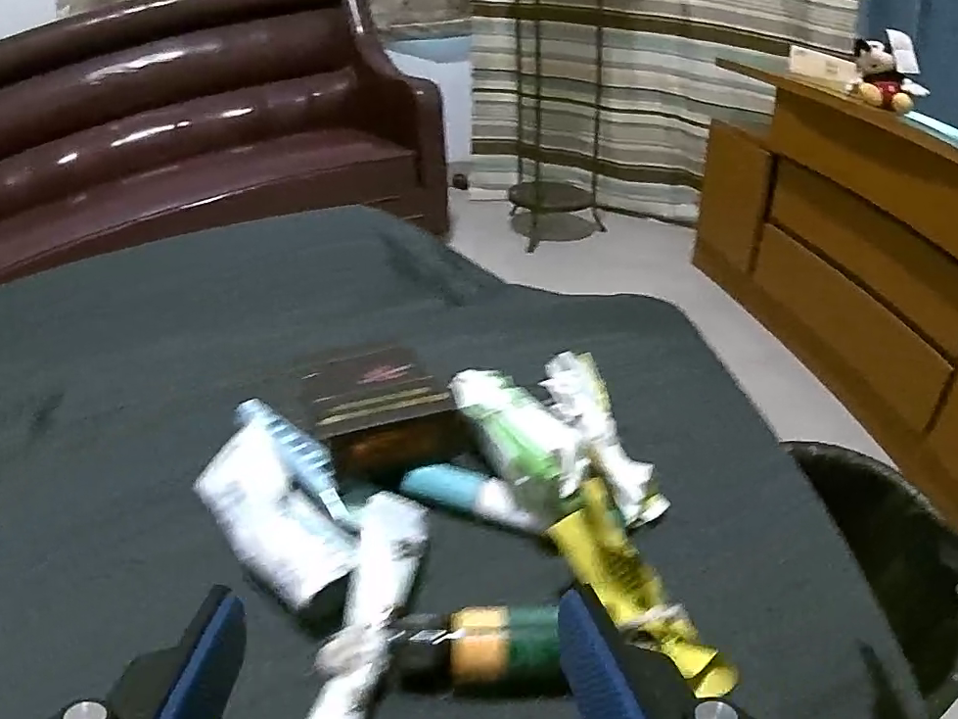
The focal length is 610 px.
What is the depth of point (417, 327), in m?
0.341
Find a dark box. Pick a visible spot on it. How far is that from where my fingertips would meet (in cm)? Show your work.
Where the fingertips would meet: at (406, 607), depth ~ 13.1 cm
Dark box: at (384, 417), depth ~ 23.2 cm
Forward = object depth - fingertip depth = 23.2 - 13.1 = 10.1 cm
Right of the fingertips ~ -0.9 cm
Down from the fingertips ~ -4.7 cm
Straight-line distance = sqrt(forward**2 + right**2 + down**2) = sqrt(10.1**2 + (-0.9)**2 + (-4.7)**2) = 11.2 cm
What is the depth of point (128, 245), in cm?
140.5
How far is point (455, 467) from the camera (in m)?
0.253
